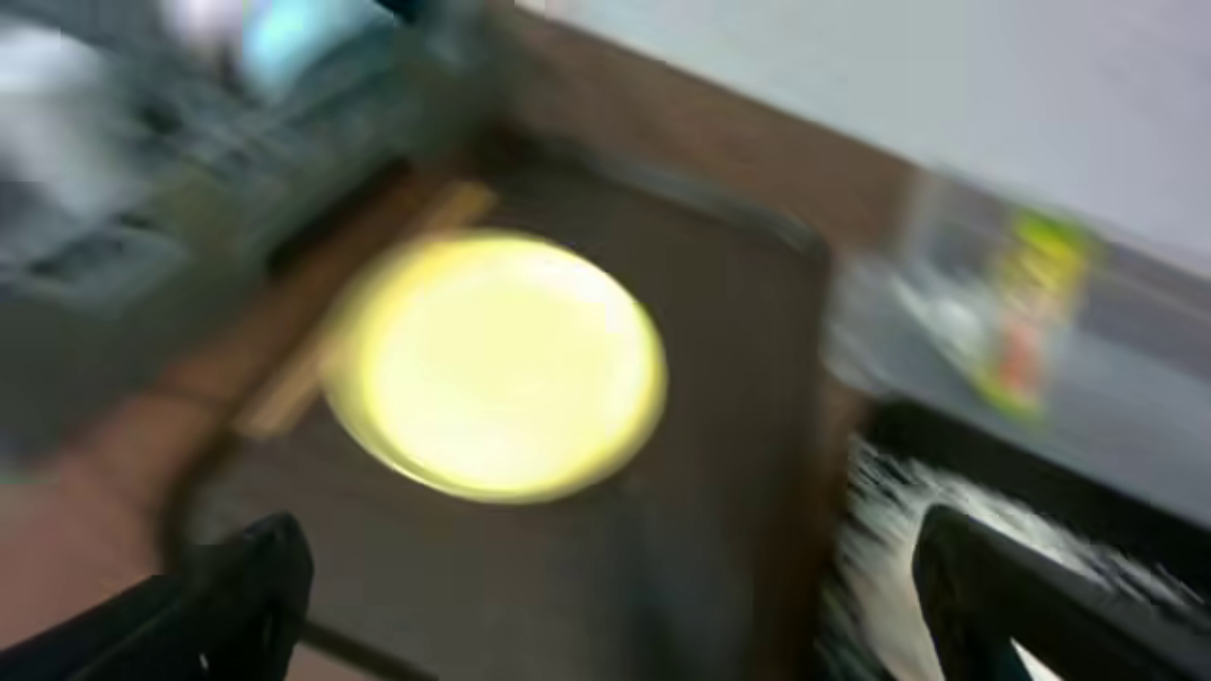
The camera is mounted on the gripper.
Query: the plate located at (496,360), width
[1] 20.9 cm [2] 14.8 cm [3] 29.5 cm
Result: [1]
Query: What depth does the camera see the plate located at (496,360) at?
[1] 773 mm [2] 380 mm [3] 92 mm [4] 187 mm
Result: [2]
